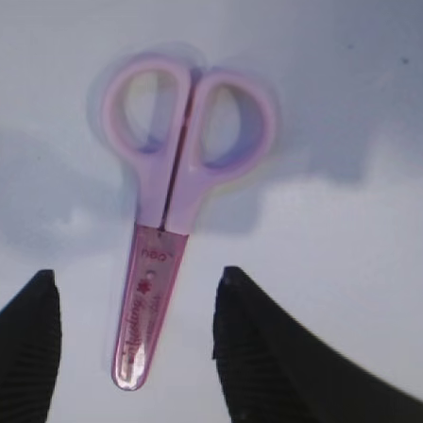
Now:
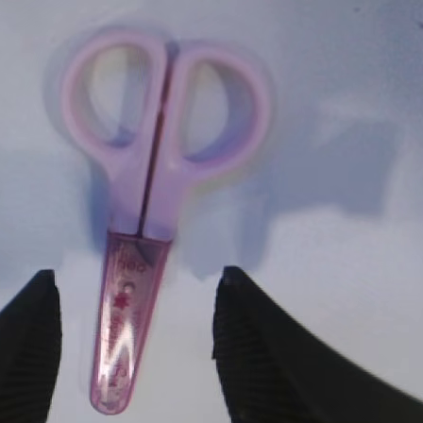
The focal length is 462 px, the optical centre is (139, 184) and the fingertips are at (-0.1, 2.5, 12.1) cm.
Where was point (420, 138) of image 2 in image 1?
[403, 151]
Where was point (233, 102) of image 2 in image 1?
[245, 119]
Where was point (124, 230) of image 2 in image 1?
[149, 224]
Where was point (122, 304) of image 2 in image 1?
[144, 289]
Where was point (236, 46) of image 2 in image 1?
[249, 74]
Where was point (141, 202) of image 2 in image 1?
[164, 200]
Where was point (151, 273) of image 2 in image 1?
[171, 262]
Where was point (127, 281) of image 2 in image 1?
[149, 269]
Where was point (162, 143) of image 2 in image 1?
[184, 151]
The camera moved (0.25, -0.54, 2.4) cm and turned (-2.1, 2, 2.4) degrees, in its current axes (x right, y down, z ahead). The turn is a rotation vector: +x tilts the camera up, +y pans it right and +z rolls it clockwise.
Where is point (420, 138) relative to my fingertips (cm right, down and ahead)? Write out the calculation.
In image 1: (403, 151)
Lens distortion: small
Without the rotation = (403, 151) rotated by (2.1, -2, -2.4) degrees = (381, 124)
Shift in x = 381 - 420 = -39 px
Pixels from centre = 381 - 139 = 242 px
Depth = (focal length * move right - pixels from centre * move ahead) / shift = (462 * 0.25 - 242 * 2.4) / (-39) = (115.5 - 580.8) / (-39) = -465.3 / (-39) = 11.9 cm
Right of the camera = (x - centre x) * depth / focal length = (420 - 139) * 11.9 / 462 = 7.2 cm
Down from the camera = (y - centre y) * depth / focal length = (138 - 184) * 11.9 / 462 = -1.2 cm
From the fingertips = (right, down, depth) - fingertips = (7.2, -1.2, 11.9) - (-0.1, 2.5, 12.1) = (7.3, -3.7, -0.2) cm
Would closing now pinch that exact spot? no
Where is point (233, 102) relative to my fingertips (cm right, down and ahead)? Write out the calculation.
In image 1: (245, 119)
Lens distortion: small
Without the rotation = (245, 119) rotated by (2.1, -2, -2.4) degrees = (226, 98)
Shift in x = 226 - 233 = -7 px, too small to triangulate
Depth: about 12.0 cm
Right of the camera = (x - centre x) * depth / focal length = (233 - 139) * 12.0 / 462 = 2.4 cm
Down from the camera = (y - centre y) * depth / focal length = (102 - 184) * 12.0 / 462 = -2.1 cm
From the fingertips = (right, down, depth) - fingertips = (2.4, -2.1, 12.0) - (-0.1, 2.5, 12.1) = (2.5, -4.6, -0.1) cm
Would closing now pinch that exact spot? no
